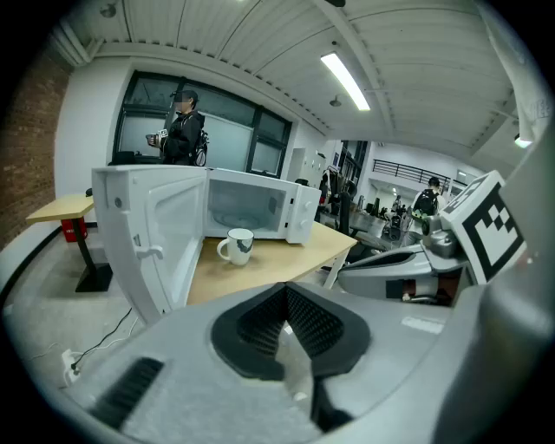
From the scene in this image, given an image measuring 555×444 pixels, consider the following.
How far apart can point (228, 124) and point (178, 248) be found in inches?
111.67

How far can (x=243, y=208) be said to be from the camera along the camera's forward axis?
0.693 meters

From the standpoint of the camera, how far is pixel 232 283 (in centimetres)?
28.8

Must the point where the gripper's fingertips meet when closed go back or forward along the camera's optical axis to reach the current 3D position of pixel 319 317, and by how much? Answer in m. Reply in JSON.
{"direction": "back", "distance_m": 0.043}

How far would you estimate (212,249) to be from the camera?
15.41 inches

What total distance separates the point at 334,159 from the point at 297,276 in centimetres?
446.4

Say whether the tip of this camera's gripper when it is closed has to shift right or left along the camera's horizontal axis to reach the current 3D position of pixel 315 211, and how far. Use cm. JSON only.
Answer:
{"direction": "right", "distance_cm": 13.3}

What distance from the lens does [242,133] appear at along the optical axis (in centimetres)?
234.1

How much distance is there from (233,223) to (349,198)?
1014 millimetres

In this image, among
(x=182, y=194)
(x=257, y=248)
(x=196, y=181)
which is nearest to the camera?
(x=182, y=194)

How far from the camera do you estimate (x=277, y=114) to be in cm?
253.7

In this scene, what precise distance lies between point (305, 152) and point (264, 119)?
1.190m

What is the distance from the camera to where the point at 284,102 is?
221.0cm

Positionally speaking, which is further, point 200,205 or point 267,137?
point 267,137

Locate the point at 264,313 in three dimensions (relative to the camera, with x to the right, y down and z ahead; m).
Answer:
(-0.010, 0.063, 0.077)

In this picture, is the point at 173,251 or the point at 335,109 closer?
the point at 173,251

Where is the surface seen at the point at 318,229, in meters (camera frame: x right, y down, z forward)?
(0.252, 0.057, 0.822)

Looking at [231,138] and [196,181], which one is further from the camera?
[231,138]

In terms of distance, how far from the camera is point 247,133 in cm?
240.5

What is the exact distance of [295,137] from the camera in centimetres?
275.6

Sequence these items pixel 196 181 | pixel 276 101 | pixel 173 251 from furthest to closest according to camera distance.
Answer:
pixel 276 101 > pixel 196 181 > pixel 173 251

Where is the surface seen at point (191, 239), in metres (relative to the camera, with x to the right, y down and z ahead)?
(-0.220, 0.048, 0.289)

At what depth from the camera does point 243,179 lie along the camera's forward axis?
1.324ft

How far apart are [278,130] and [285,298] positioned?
344.5cm

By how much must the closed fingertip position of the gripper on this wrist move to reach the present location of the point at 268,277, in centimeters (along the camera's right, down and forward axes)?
(-3.8, 10.0, 22.8)

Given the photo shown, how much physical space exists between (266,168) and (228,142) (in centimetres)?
101.2

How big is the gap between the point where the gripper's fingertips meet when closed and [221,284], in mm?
240
